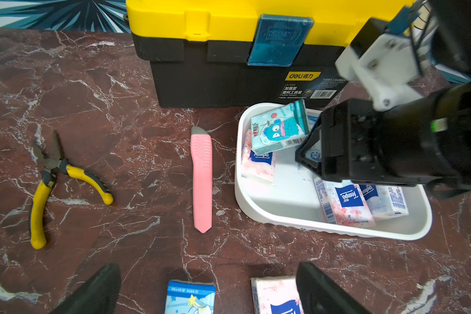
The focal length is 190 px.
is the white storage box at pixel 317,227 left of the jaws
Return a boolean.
False
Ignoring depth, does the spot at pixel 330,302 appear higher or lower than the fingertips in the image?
Lower
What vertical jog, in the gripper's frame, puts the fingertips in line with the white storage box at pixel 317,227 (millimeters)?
Down by 63 mm
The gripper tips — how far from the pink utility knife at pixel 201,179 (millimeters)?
183 mm
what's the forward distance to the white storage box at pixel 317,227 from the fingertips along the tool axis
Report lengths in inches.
3.6 in
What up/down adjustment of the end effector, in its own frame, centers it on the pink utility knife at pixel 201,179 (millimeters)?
Down by 56 mm
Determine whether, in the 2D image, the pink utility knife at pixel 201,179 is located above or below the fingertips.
Above
